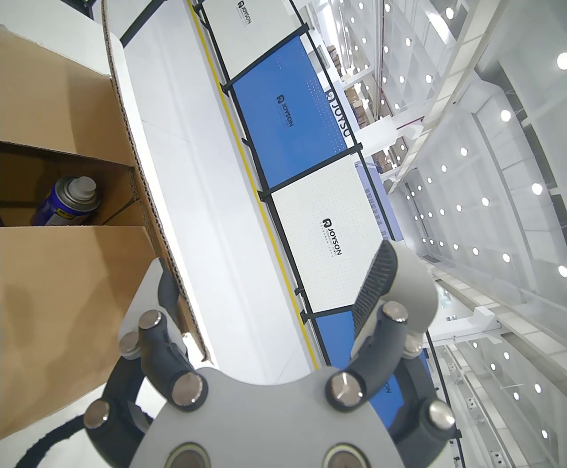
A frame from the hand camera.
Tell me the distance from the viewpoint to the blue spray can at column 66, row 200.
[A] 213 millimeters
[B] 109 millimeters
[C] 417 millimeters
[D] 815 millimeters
A
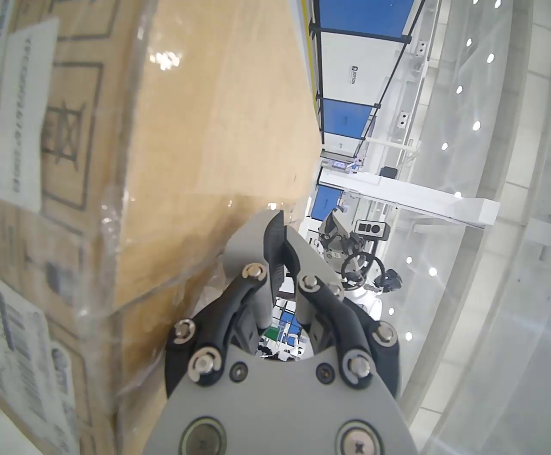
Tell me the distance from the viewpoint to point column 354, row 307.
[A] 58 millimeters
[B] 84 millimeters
B
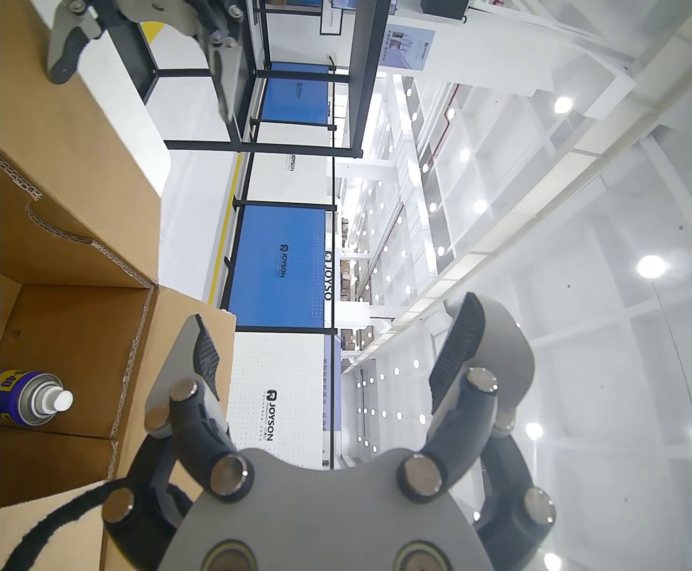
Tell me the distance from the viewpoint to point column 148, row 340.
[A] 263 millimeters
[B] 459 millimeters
A
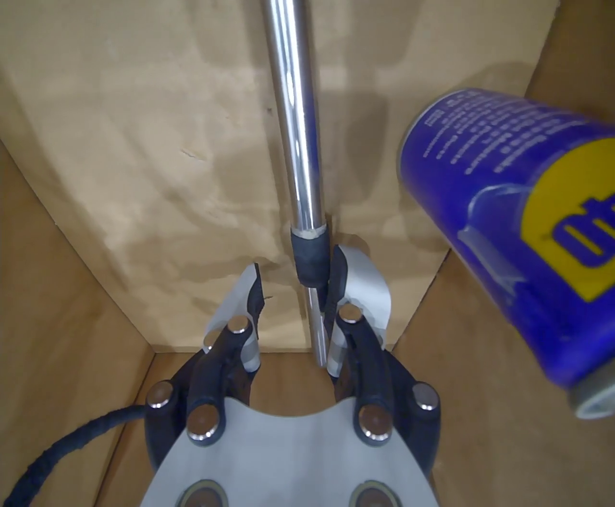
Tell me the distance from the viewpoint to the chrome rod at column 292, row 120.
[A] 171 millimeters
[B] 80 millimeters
B
